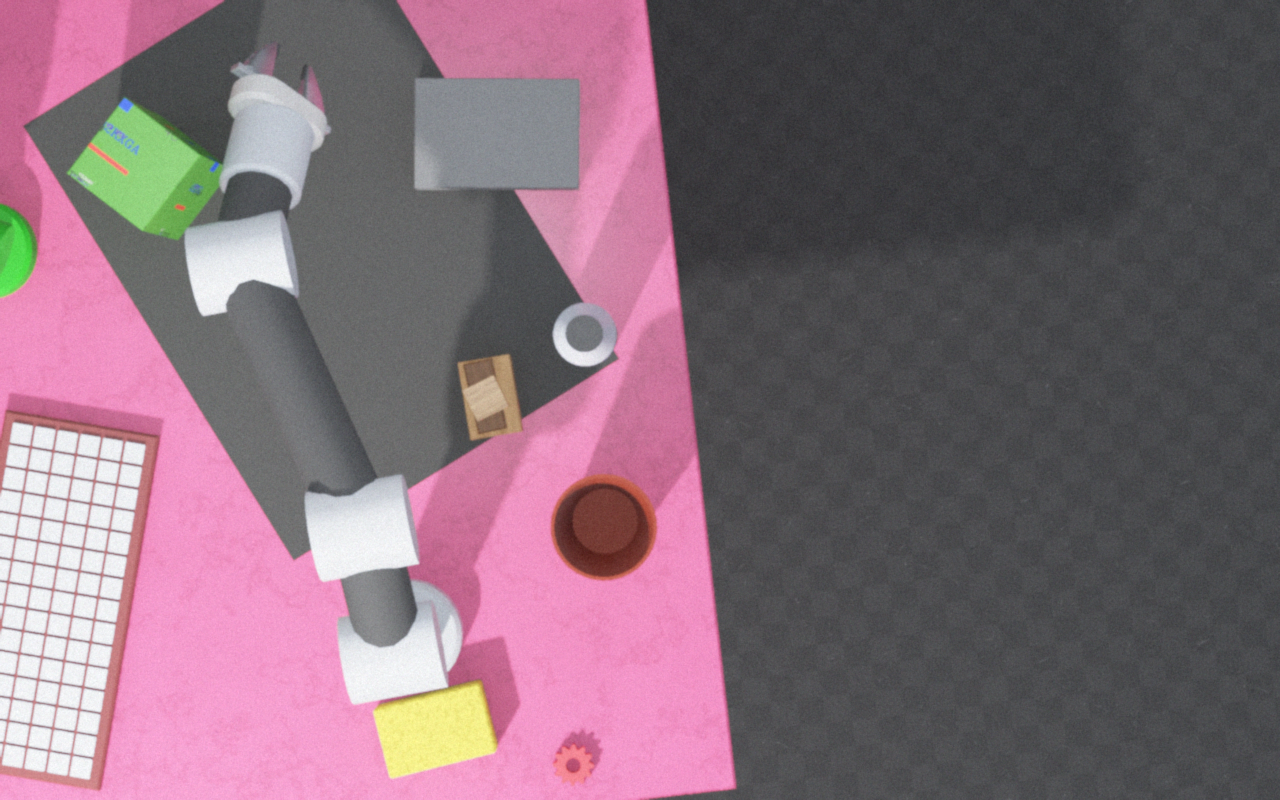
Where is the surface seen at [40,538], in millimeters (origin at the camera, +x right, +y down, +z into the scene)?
(-499, 115, 2740)

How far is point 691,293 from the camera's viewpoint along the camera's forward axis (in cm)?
337.7

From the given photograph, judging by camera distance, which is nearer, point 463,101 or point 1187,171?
point 463,101

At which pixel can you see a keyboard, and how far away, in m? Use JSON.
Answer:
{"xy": [66, 589], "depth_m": 2.740}

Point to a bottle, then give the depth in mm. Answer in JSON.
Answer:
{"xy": [585, 334], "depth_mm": 2601}

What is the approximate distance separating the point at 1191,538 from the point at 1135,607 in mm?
91

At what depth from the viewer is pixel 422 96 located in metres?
2.71

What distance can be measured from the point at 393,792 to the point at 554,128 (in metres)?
0.57

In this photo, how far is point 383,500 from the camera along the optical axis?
2484 millimetres

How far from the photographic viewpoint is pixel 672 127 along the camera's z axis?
337.5cm

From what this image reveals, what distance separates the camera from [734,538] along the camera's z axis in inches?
133.07

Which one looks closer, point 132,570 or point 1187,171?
point 132,570

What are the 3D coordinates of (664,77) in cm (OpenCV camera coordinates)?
(2.5, -33.1, 337.5)

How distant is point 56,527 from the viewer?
8.988 ft

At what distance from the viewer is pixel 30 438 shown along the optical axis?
2.74m

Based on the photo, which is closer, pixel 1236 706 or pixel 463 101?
pixel 463 101

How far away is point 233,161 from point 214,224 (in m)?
0.06

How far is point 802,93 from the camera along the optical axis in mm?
3375

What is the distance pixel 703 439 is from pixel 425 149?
748 mm
